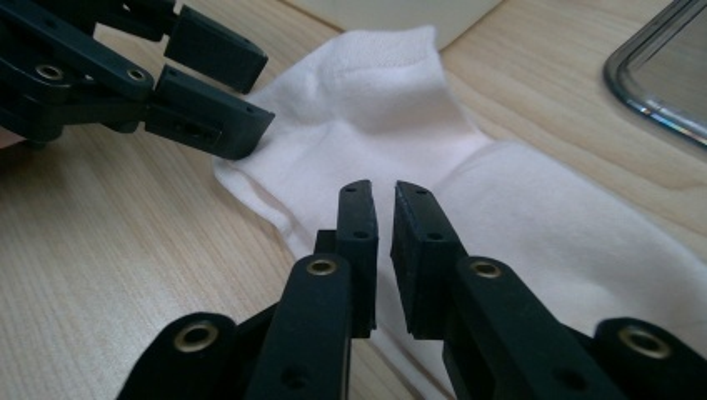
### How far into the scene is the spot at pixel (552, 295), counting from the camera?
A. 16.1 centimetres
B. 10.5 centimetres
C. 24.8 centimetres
B

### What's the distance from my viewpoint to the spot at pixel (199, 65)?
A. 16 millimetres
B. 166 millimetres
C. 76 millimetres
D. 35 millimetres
B

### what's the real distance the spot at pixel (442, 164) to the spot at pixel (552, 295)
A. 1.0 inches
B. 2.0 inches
B

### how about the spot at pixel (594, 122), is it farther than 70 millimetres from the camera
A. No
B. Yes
B

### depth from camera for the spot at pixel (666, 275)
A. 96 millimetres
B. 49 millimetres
A

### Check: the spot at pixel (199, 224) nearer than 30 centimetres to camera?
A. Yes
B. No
A

